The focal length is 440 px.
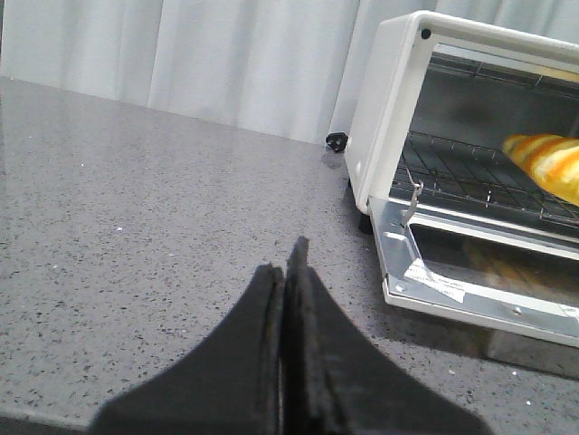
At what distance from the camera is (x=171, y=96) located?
77.1 centimetres

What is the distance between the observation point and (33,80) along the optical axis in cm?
76.4

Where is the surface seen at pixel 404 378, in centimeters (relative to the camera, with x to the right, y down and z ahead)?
(1.8, 2.8, 6.8)

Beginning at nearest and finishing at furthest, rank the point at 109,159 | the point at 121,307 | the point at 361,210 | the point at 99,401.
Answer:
the point at 99,401, the point at 121,307, the point at 361,210, the point at 109,159

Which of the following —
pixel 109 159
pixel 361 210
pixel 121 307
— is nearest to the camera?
pixel 121 307

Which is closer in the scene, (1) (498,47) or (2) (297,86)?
(1) (498,47)

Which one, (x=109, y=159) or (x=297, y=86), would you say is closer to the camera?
(x=109, y=159)

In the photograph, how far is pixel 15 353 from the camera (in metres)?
0.213

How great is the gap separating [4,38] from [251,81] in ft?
1.354

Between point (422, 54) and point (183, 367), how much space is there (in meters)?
0.351

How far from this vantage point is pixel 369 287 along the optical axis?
13.51 inches

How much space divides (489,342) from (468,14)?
590 millimetres

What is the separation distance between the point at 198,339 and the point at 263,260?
0.109 m

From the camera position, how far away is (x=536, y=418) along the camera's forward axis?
24.7cm

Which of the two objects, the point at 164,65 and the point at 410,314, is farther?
the point at 164,65

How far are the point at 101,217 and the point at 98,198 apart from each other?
0.037 metres

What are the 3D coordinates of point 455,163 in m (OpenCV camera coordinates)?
(0.220, -0.045, 0.593)

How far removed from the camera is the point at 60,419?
187 millimetres

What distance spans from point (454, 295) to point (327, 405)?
243 millimetres

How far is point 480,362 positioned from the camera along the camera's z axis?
0.932ft

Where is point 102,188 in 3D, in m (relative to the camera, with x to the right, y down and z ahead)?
(-0.176, -0.008, 0.417)

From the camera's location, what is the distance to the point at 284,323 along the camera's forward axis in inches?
4.46

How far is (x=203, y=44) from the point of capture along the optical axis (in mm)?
740
